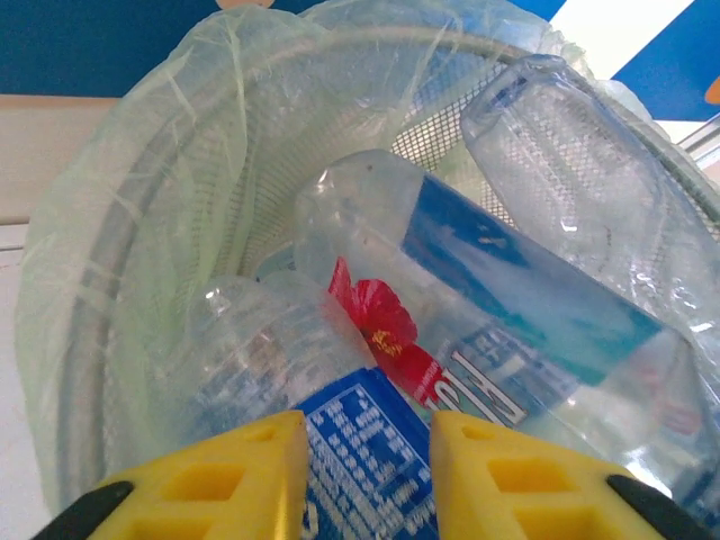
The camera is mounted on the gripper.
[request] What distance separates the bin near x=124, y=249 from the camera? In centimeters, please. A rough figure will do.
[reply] The bin near x=124, y=249 sits about 10 centimeters away.
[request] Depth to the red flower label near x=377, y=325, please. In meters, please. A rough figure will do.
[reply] Roughly 0.15 meters from the viewpoint.
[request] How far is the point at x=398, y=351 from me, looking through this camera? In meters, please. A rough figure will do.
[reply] Close to 0.14 meters.
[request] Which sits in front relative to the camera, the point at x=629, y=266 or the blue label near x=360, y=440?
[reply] I'd say the blue label near x=360, y=440.
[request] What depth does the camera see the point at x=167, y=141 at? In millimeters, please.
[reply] Roughly 110 millimeters from the viewpoint.
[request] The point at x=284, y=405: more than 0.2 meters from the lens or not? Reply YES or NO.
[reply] NO
